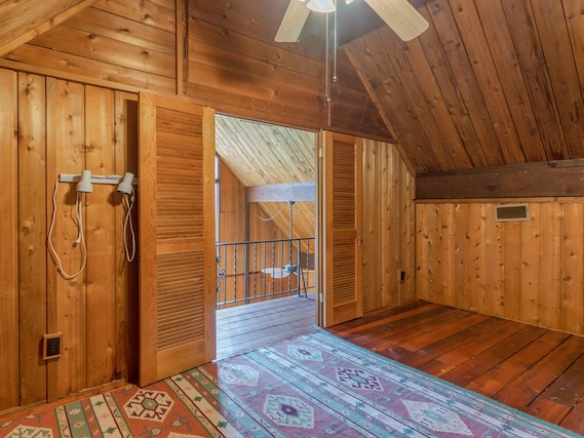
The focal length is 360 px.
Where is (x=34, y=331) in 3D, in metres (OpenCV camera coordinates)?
(-1.50, 0.66, 2.05)

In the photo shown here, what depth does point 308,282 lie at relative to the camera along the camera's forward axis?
7.66 metres

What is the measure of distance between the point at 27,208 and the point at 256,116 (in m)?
1.70

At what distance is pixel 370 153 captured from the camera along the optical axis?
384 cm

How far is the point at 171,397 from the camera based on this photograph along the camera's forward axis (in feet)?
7.16

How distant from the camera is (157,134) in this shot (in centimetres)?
235

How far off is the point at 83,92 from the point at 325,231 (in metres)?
2.19

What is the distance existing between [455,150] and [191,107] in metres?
2.81

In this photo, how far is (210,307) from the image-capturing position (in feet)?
8.71

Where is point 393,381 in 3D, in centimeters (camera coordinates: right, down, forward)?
(68, 109, 243)

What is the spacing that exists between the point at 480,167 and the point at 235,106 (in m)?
2.72

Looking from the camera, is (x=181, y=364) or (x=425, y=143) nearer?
(x=181, y=364)

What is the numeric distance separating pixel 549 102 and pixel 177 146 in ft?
9.70

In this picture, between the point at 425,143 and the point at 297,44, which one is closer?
the point at 297,44

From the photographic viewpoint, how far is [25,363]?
2.02 metres

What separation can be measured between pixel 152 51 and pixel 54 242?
1388 mm

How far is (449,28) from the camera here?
286 cm

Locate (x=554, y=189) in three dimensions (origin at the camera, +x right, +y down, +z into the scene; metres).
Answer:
(2.44, -0.28, 3.39)

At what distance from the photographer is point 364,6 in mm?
3004

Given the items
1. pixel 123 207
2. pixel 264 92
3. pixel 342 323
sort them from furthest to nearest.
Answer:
pixel 342 323 > pixel 264 92 > pixel 123 207

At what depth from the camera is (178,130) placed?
8.08 ft

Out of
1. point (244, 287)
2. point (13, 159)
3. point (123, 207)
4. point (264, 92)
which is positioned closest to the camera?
point (13, 159)

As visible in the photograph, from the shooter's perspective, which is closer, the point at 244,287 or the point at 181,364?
the point at 181,364
